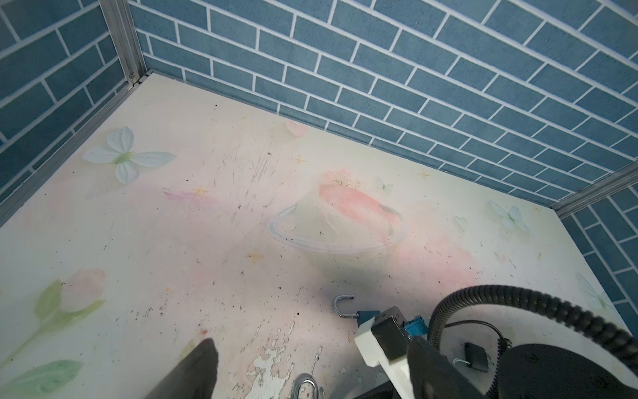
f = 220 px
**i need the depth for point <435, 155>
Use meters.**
0.603 meters

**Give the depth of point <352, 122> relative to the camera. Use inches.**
21.9 inches

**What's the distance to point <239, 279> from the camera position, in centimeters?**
30.9 centimeters

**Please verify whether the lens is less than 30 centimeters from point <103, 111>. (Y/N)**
N

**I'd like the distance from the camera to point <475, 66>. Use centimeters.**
43.6 centimeters

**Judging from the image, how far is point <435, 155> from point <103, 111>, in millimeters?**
751 millimeters

